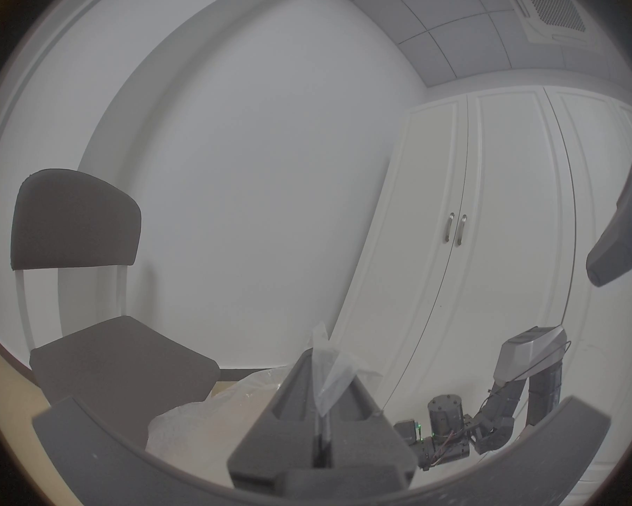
1. How much further from the camera does the point at (182, 129) appear to be than the point at (466, 293)? Measure in cm. Roughly is fine. Just the number.
7
2. I'd like to know which is nearer the camera: the point at (457, 255) or the point at (174, 300).
point at (457, 255)
3. distance from the point at (466, 293) to the point at (174, 300)? Measure in cm. Roughly is fine. Just the number.
107
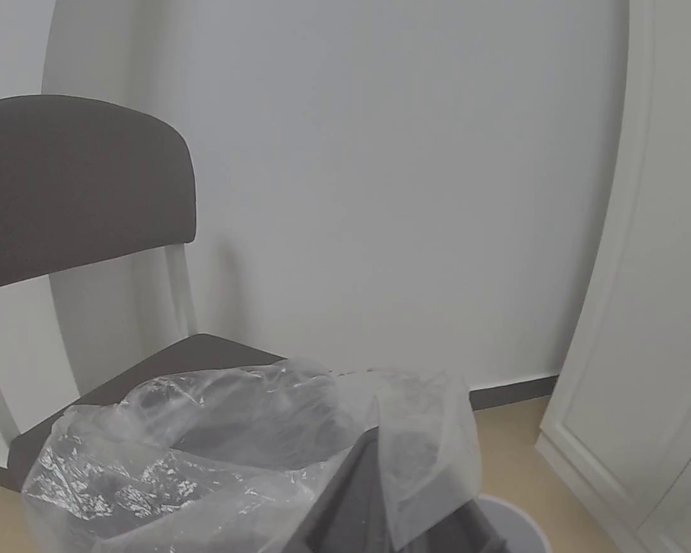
4. I'd like to know which is nearer the camera: the point at (448, 180) or the point at (115, 76).
point at (115, 76)
5. distance from the point at (210, 314) to the point at (529, 494)? Measure in cm. Roughly is fine. Just the number.
92
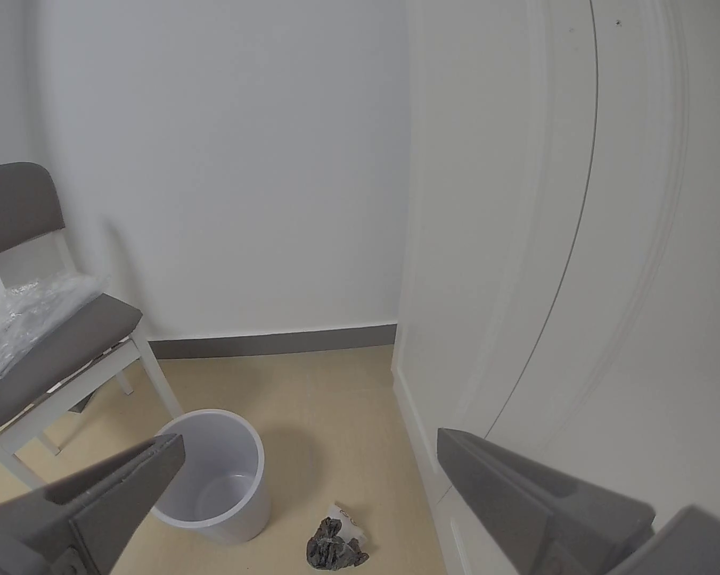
6. I'd like to know which is nearer the camera: the point at (477, 459) or the point at (114, 76).
point at (477, 459)
7. distance from the point at (272, 542) to the point at (231, 296)? Measure in cm. Roughly is fine. Just the number.
69
